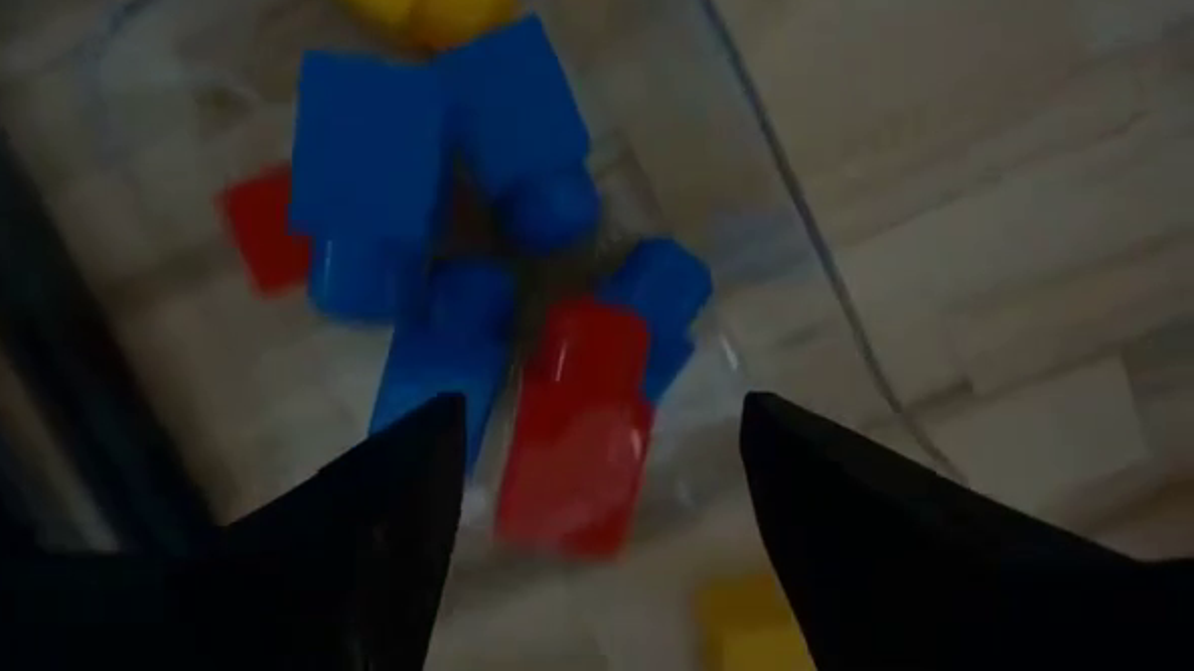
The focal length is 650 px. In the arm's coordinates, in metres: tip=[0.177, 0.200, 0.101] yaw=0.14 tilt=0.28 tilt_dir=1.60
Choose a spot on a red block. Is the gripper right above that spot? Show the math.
Red block: pixel (252, 200)
Going straight down, the gripper lands at: (592, 383)
Error right in the image ≈ -0.088 m
Error up in the image ≈ 0.045 m
Image right, in the arm's axes = (cos(yaw), sin(yaw)) = (cos(0.14), sin(0.14)) = (0.990, 0.140)
Image up, in the arm's axes = (-sin(yaw), cos(yaw)) = (-0.140, 0.990)
Move = error right × image right + error up × image up = -0.088 × (0.990, 0.140) + 0.045 × (-0.140, 0.990) = (-0.093, 0.032) m
Goal = tip + move = (0.177, 0.200) + (-0.093, 0.032) = (0.084, 0.232) m
Distance to move = √((-0.093)² + 0.032²) = 0.098 m
Lined up (within 0.02 m)? 0.098 ≥ 0.02, so no
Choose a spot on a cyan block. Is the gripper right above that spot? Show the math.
Cyan block: pixel (659, 285)
Going straight down, the gripper lands at: (592, 383)
Error right in the image ≈ 0.022 m
Error up in the image ≈ 0.021 m
Image right, in the arm's axes = (cos(yaw), sin(yaw)) = (cos(0.14), sin(0.14)) = (0.990, 0.140)
Image up, in the arm's axes = (-sin(yaw), cos(yaw)) = (-0.140, 0.990)
Move = error right × image right + error up × image up = 0.022 × (0.990, 0.140) + 0.021 × (-0.140, 0.990) = (0.019, 0.024) m
Goal = tip + move = (0.177, 0.200) + (0.019, 0.024) = (0.196, 0.224) m
Distance to move = √(0.019² + 0.024²) = 0.031 m
Lined up (within 0.02 m)? 0.031 ≥ 0.02, so no
